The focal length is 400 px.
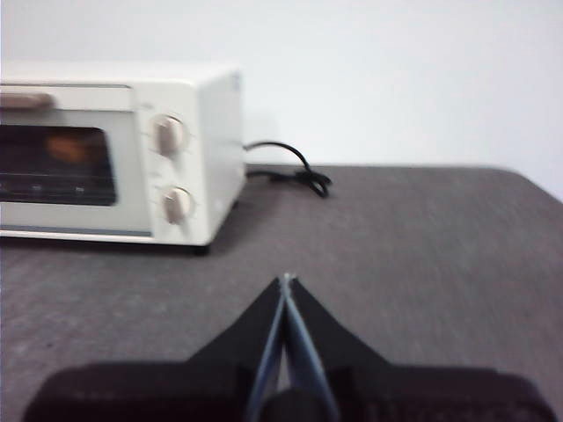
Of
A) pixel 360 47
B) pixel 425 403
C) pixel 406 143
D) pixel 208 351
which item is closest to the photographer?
pixel 425 403

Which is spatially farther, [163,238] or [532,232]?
[532,232]

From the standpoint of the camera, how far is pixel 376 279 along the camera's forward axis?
43.6 centimetres

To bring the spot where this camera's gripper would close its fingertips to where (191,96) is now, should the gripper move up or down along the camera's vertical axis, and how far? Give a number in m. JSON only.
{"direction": "up", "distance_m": 0.134}

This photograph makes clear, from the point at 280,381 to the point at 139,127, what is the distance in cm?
27.1

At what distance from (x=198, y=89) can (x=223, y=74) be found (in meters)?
0.097

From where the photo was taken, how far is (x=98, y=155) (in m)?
0.413

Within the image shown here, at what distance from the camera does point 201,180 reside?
1.360 ft

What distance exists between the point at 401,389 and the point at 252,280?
0.385 metres

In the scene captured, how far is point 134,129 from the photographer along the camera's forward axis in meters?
0.396

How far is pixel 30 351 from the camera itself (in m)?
0.334

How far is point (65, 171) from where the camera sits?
1.399ft

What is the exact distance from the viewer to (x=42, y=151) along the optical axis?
1.377 ft

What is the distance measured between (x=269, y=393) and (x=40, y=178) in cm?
43.5

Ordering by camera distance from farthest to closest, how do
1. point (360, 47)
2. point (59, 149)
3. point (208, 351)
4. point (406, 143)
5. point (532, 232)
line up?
point (406, 143) > point (360, 47) > point (532, 232) > point (59, 149) > point (208, 351)

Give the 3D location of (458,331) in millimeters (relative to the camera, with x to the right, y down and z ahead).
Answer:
(154, 111, 361)

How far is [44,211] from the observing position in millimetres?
447

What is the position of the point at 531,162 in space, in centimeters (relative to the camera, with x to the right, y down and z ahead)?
(47.9, -9.4, 78.6)

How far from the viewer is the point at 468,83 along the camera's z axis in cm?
72.9

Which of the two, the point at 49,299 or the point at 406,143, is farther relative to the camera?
the point at 406,143

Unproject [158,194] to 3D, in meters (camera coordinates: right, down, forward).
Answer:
(-0.138, -0.016, 0.421)

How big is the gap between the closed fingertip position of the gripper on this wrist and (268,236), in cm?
38.9

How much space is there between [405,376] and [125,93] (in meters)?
0.392

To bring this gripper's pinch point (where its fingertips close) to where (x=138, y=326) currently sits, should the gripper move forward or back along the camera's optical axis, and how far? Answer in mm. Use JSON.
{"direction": "forward", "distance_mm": 230}

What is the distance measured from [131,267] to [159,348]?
0.140m

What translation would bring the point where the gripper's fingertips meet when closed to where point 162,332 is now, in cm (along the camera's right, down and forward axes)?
(-11.3, 8.4, 22.3)
